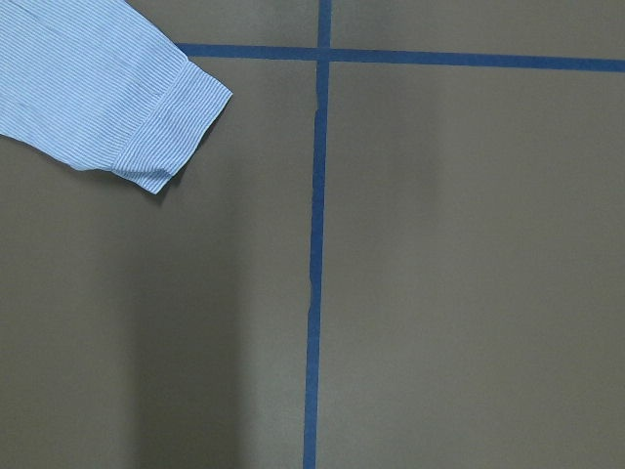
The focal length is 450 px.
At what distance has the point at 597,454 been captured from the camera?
1.194 feet

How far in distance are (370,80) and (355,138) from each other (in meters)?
0.05

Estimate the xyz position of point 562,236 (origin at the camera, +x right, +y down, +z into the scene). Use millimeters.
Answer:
(200, 3, 363)

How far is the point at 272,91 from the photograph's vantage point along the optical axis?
0.36m

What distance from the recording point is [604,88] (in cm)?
36.3

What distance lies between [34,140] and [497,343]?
0.40 m

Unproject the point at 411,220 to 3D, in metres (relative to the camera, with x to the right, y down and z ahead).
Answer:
(0.078, -0.010, 0.361)

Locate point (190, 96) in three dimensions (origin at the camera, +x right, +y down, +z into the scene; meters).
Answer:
(-0.097, -0.108, 0.355)

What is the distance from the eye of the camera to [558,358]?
363 millimetres

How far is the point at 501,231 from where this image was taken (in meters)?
0.36

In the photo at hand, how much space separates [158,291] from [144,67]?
17.7 cm

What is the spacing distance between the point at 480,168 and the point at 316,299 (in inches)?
6.61

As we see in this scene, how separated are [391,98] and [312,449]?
28.7 cm

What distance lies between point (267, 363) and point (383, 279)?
0.374ft

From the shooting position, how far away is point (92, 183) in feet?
1.17

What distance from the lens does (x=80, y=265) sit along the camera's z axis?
0.36m

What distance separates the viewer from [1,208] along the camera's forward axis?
35.5cm

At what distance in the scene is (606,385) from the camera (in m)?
0.36
